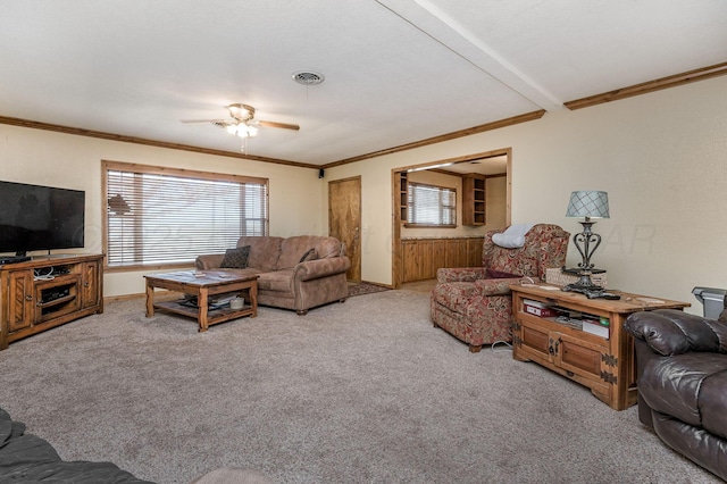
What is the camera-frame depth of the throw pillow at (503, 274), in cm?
344.8
